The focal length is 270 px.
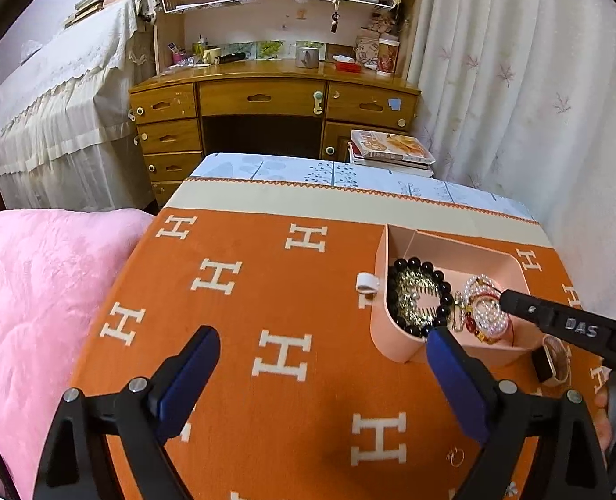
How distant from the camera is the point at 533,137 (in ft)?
1.286

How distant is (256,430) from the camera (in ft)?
0.580

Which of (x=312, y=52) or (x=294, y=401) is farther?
(x=312, y=52)

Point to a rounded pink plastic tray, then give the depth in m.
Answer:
[381,331], 0.217 m

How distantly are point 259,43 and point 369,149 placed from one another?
100.0 cm

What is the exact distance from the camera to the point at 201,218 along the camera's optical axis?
0.344 m

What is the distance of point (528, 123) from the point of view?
1.271 feet

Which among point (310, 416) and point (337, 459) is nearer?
point (337, 459)

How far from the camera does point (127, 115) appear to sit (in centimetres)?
92.2

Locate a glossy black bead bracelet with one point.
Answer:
(418,299)

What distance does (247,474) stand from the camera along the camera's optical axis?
0.489 feet

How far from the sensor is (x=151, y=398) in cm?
6.3

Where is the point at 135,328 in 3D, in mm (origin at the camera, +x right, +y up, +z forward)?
(-178, -78, 228)

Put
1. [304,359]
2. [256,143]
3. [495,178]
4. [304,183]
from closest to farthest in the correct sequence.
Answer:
1. [304,359]
2. [304,183]
3. [495,178]
4. [256,143]

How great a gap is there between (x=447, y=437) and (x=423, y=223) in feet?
0.932

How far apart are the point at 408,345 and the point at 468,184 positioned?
2.240 ft

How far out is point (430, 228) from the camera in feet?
1.170

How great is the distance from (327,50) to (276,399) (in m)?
1.512

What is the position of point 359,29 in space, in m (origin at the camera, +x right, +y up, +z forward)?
(0.250, 1.141, 1.023)

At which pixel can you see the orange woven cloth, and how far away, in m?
[234, 310], 0.254 m
